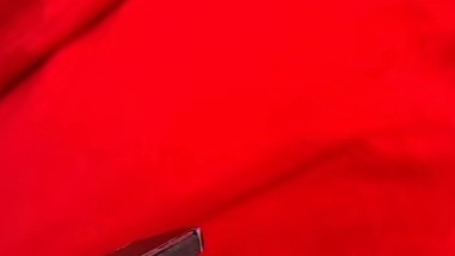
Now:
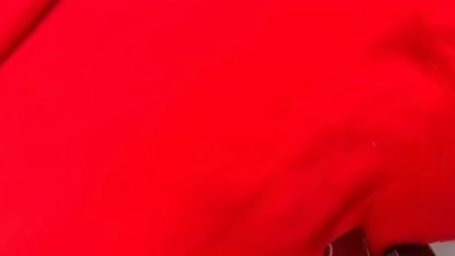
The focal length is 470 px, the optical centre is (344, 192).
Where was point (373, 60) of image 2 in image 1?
out of view
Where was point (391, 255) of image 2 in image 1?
on the gripper
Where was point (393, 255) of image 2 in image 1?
on the gripper
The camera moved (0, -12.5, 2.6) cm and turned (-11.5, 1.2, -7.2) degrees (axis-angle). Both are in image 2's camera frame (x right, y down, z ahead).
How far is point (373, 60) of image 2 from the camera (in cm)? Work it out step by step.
In image 1: out of view, so can't triangulate
Depth ≈ 10.3 cm
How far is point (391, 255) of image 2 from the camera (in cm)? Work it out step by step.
In image 1: it moves with the camera, so can't triangulate
Depth ≈ 7.4 cm
